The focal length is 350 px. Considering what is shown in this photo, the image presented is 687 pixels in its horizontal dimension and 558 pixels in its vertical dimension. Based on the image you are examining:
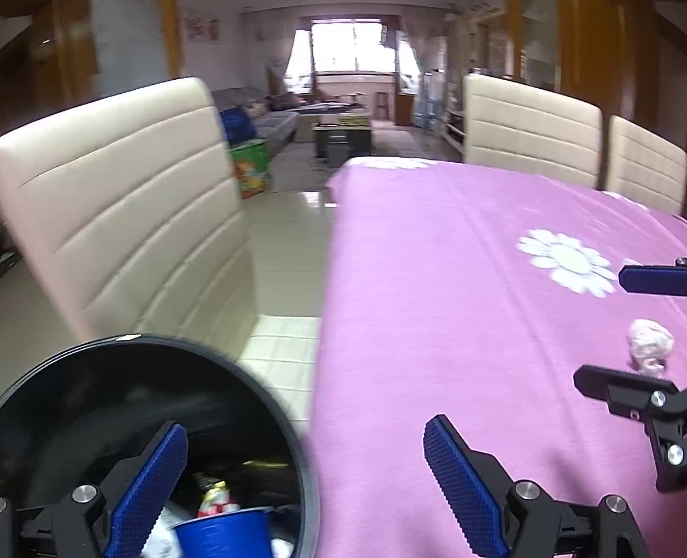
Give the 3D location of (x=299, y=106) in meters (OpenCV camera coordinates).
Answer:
(-0.646, -2.860, 5.173)

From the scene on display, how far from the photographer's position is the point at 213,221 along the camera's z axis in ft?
1.683

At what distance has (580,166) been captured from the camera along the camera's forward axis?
0.739 metres

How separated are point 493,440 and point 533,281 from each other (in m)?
0.190

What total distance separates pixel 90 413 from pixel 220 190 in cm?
40.7

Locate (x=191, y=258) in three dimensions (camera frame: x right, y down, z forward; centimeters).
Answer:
(-21.1, -3.3, 45.4)

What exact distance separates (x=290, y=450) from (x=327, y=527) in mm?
48

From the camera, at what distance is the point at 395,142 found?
4176mm

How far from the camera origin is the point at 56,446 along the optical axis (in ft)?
0.564

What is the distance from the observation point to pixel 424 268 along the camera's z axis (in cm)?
31.7

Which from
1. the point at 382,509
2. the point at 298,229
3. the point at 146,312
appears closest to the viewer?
the point at 382,509

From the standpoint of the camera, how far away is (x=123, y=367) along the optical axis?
20.6 centimetres

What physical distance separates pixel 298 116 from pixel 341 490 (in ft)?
15.754

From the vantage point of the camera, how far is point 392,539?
125 millimetres

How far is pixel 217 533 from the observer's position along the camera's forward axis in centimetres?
17.6

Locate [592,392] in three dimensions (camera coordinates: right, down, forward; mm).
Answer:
(120, 47, 127)

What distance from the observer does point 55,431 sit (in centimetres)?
17.2

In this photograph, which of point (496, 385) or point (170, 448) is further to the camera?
point (496, 385)

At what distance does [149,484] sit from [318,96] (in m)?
6.218

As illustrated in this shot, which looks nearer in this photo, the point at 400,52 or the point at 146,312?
the point at 146,312

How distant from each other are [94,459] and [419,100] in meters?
5.943

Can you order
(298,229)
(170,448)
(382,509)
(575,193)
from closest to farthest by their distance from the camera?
(170,448) → (382,509) → (575,193) → (298,229)

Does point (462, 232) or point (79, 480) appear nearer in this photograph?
point (79, 480)
